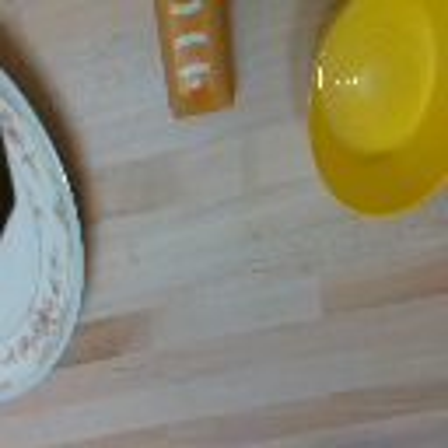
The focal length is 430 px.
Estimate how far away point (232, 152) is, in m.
0.336
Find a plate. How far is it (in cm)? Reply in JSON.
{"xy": [36, 264], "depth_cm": 37.1}
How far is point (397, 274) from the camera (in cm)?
36.4
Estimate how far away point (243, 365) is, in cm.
39.6
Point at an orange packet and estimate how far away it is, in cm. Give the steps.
Position in the image: (194, 57)
Edges: (167, 59), (230, 52)
Size in the image = sqrt((230 - 167)**2 + (59 - 52)**2) = 63 px
True size ~ 4.3 cm
Depth = focal length * true size / size in the image = 430 * 4.3 / 63 = 29.3 cm
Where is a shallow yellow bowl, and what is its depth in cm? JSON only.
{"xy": [383, 103], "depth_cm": 32.7}
